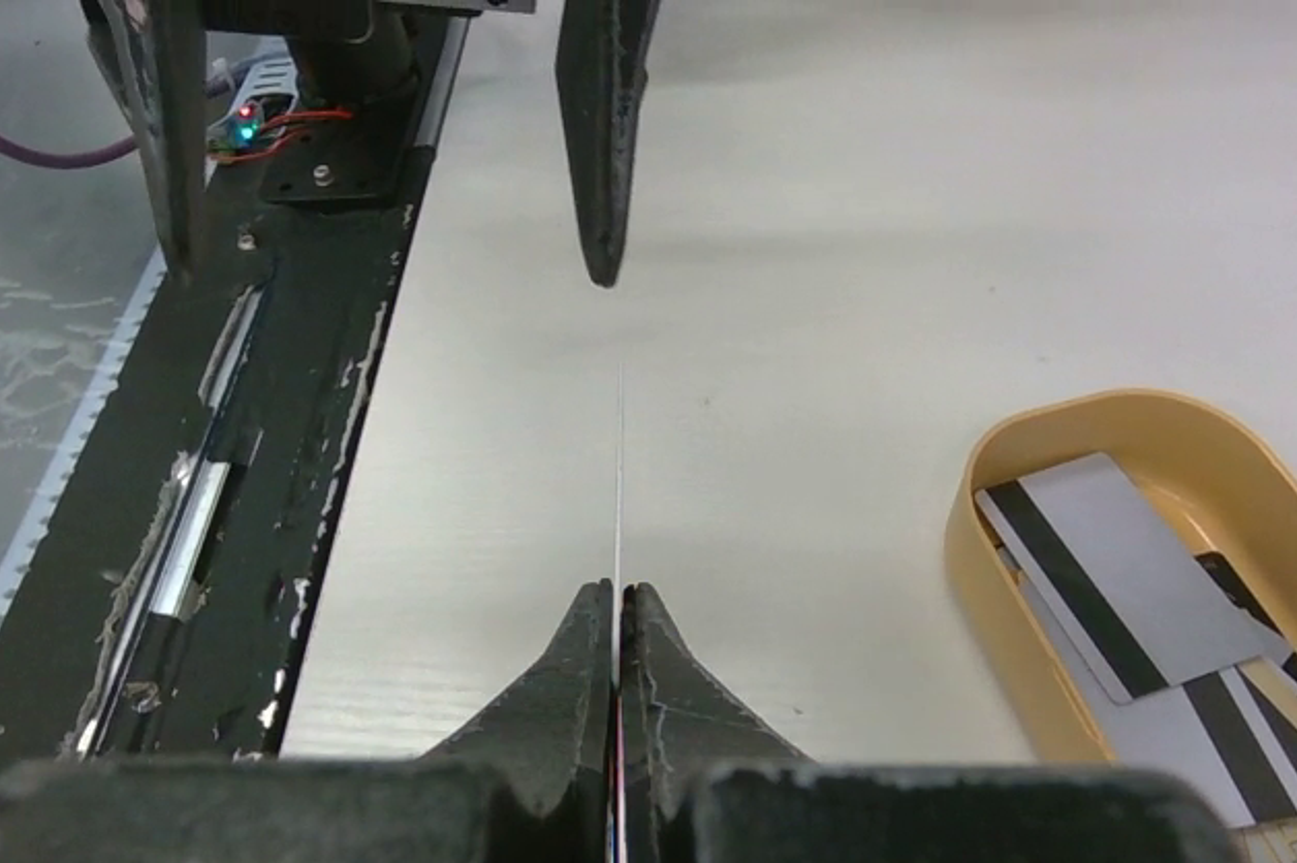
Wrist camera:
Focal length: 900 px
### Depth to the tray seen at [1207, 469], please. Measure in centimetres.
about 30.4 centimetres

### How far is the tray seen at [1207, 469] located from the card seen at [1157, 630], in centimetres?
about 6.5 centimetres

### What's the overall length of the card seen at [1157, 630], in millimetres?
about 82 millimetres

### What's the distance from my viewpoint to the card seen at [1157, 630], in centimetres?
about 28.0 centimetres

